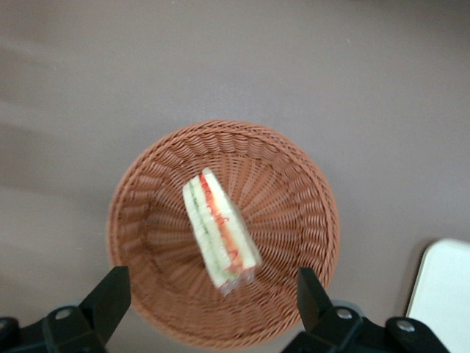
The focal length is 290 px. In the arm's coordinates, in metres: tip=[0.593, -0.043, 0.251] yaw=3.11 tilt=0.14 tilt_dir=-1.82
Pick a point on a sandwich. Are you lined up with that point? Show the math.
Sandwich: pixel (219, 232)
Spot straight below the gripper: (221, 224)
Error right in the image: about -0.002 m
Error up in the image: about -0.008 m
Image right, in the arm's axes = (cos(yaw), sin(yaw)) = (cos(3.11), sin(3.11)) = (-1.000, 0.032)
Image up, in the arm's axes = (-sin(yaw), cos(yaw)) = (-0.032, -1.000)
Move = error right * image right + error up * image up = -0.002 * (-1.000, 0.032) + (-0.008) * (-0.032, -1.000) = (0.002, 0.008) m
Goal = tip + move = (0.593, -0.043) + (0.002, 0.008) = (0.595, -0.035) m
Length of the move = sqrt(0.002^2 + 0.008^2) = 0.008 m
Lined up (within 0.02 m)? 0.008 < 0.02, so yes
